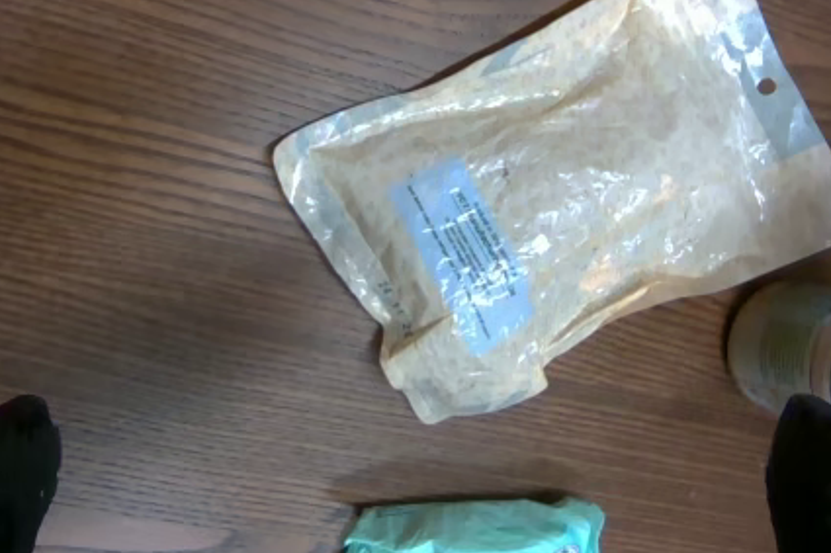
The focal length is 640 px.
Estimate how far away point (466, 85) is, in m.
0.270
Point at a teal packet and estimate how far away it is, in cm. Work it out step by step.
Pixel: (517, 530)
Opposite edges: (352, 529), (601, 529)
Size in pixels = 601 - 352 = 249 px
True size ~ 11.3 cm
Distance from the camera = focal length * true size / size in pixels = 640 * 11.3 / 249 = 29.0 cm
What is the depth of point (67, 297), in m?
0.251
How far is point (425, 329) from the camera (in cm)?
25.8
